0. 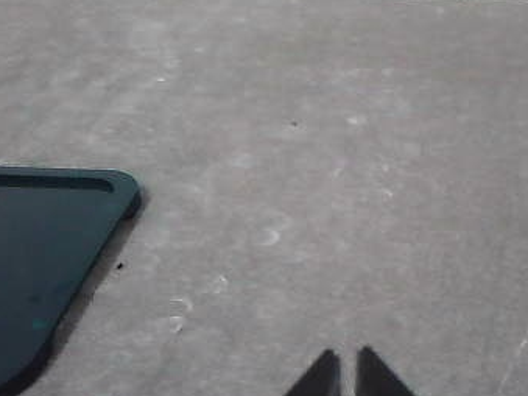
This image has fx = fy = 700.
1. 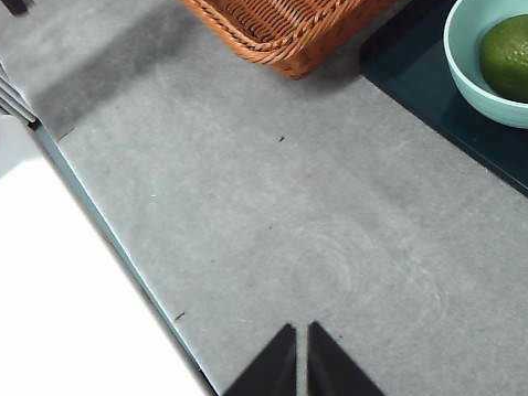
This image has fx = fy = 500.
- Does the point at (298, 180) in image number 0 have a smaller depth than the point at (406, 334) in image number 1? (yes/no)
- no
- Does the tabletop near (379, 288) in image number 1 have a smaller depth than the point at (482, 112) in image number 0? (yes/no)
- yes
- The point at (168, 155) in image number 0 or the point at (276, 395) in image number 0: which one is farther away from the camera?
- the point at (168, 155) in image number 0
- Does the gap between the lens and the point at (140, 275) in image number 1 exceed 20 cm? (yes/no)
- yes
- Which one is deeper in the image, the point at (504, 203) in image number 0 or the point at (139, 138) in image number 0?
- the point at (139, 138) in image number 0
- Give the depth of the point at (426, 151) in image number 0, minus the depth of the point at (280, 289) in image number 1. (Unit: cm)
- 7.2 cm
